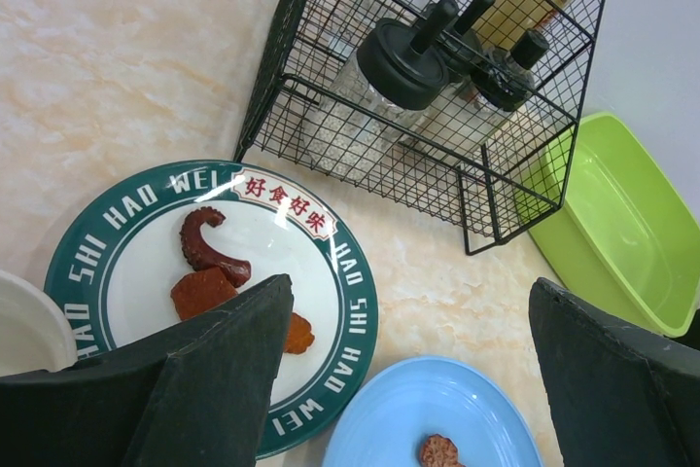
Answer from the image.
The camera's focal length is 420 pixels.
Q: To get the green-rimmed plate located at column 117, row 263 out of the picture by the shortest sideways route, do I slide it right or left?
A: Left
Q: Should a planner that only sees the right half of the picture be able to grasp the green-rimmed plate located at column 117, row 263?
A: No
